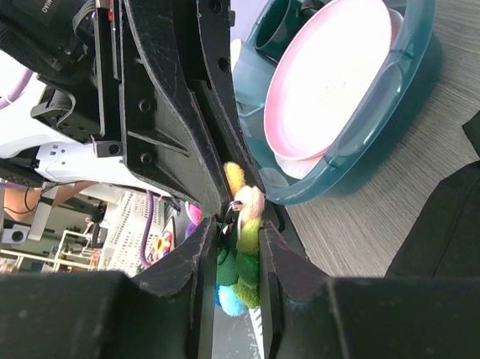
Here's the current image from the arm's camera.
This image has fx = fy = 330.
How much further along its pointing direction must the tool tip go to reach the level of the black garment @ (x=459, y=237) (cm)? 4.6 cm
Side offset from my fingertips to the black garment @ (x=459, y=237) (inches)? 6.4 in to the right
